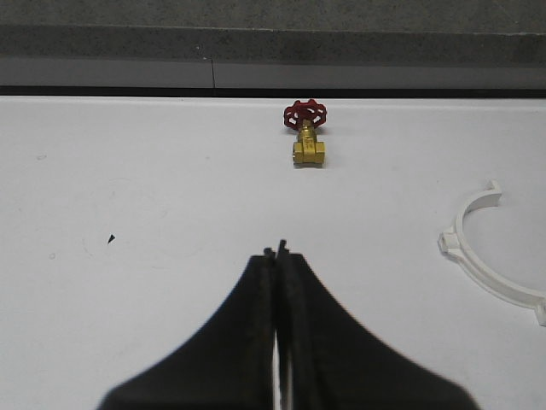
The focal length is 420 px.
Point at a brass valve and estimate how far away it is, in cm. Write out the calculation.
Position in the image: (304, 117)
Edge pixels: (305, 102), (305, 162)
Apparent size = 162 - 102 = 60 px
Real size ≈ 7.2 cm
Distance from the camera = focal length * real size / apparent size = 420 * 7.2 / 60 = 50.4 cm
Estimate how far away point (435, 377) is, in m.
0.062
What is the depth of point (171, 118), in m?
0.527
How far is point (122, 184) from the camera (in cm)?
44.8
